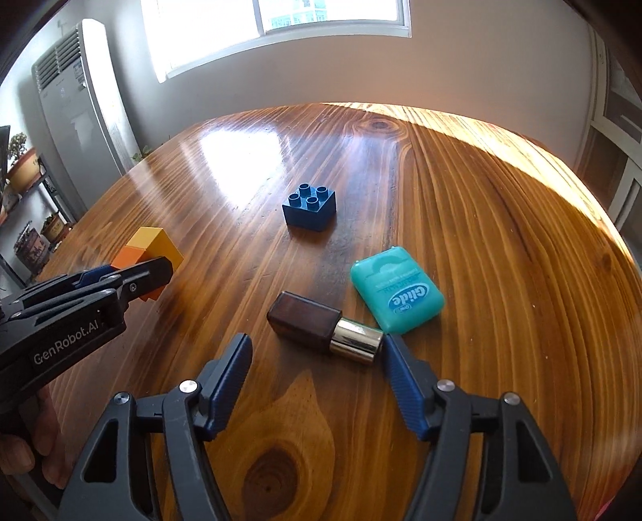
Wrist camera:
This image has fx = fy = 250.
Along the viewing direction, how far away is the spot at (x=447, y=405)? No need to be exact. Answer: 6 cm
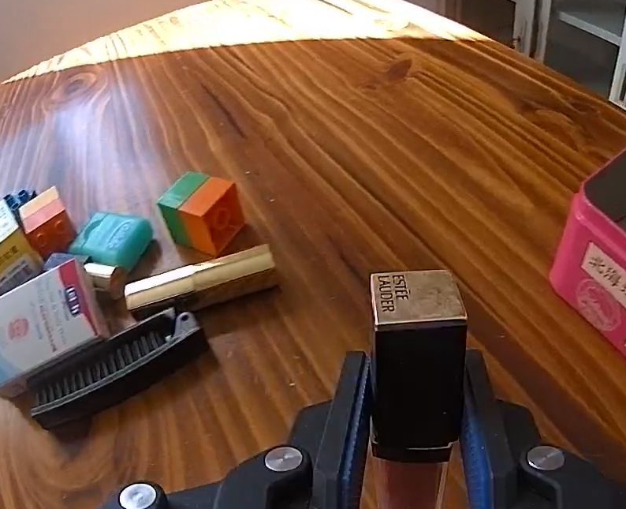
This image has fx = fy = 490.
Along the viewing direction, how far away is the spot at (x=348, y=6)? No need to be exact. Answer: 59 cm
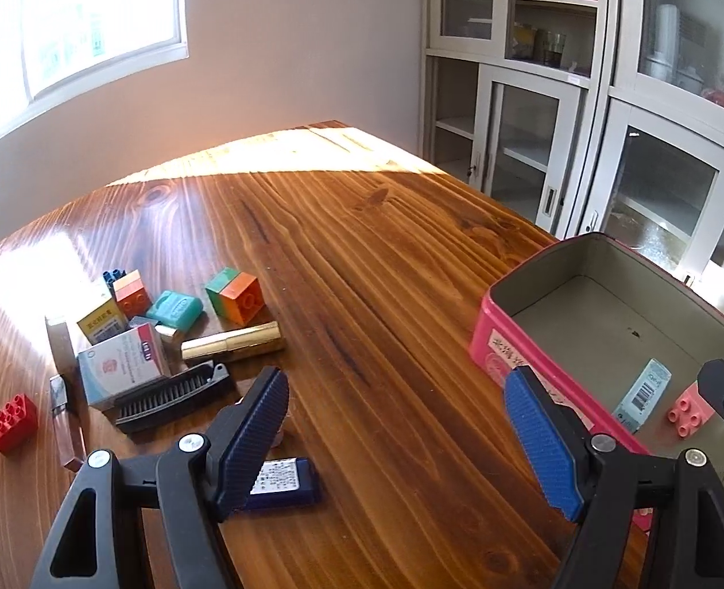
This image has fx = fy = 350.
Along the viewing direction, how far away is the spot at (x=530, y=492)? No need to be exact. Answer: 17 cm
